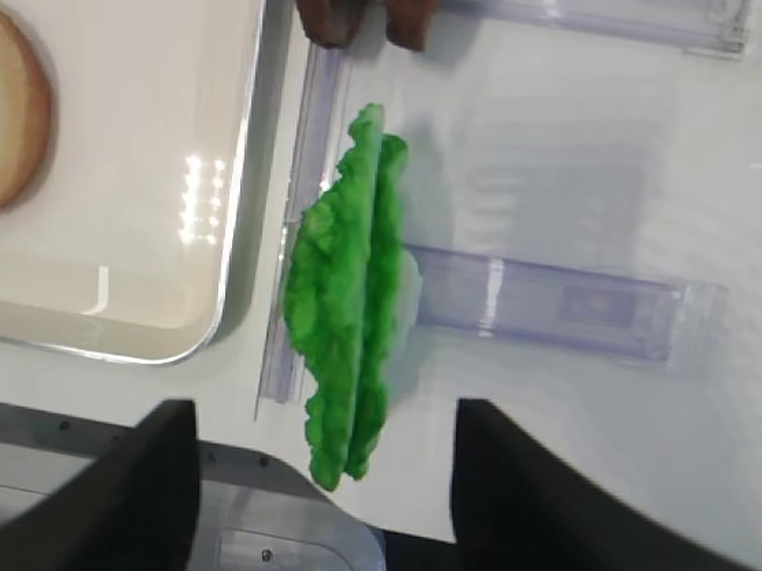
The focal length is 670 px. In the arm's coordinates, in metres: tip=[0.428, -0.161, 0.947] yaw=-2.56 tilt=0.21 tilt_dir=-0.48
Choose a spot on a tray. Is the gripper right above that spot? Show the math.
Tray: pixel (158, 203)
Spot straight below the gripper: (341, 376)
Error right in the picture: about -0.088 m
Error up in the picture: about 0.034 m
Picture right, in the arm's axes = (cos(yaw), sin(yaw)) = (cos(-2.56), sin(-2.56)) = (-0.836, -0.549)
Picture up, in the arm's axes = (-sin(yaw), cos(yaw)) = (0.549, -0.836)
Move = error right * picture right + error up * picture up = -0.088 * (-0.836, -0.549) + 0.034 * (0.549, -0.836) = (0.092, 0.020) m
New position = tip + move = (0.428, -0.161) + (0.092, 0.020) = (0.520, -0.141) m
Length of the move = sqrt(0.092^2 + 0.020^2) = 0.094 m
Lined up (within 0.02 m)? 0.094 >= 0.02, so no
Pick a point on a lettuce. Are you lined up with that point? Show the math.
Lettuce: pixel (349, 306)
Spot straight below the gripper: (341, 376)
Error right in the picture: about 0.002 m
Error up in the picture: about 0.017 m
Picture right, in the arm's axes = (cos(yaw), sin(yaw)) = (cos(-2.56), sin(-2.56)) = (-0.836, -0.549)
Picture up, in the arm's axes = (-sin(yaw), cos(yaw)) = (0.549, -0.836)
Move = error right * picture right + error up * picture up = 0.002 * (-0.836, -0.549) + 0.017 * (0.549, -0.836) = (0.008, -0.015) m
New position = tip + move = (0.428, -0.161) + (0.008, -0.015) = (0.436, -0.176) m
Length of the move = sqrt(0.008^2 + (-0.015)^2) = 0.017 m
Lined up (within 0.02 m)? 0.017 < 0.02, so yes
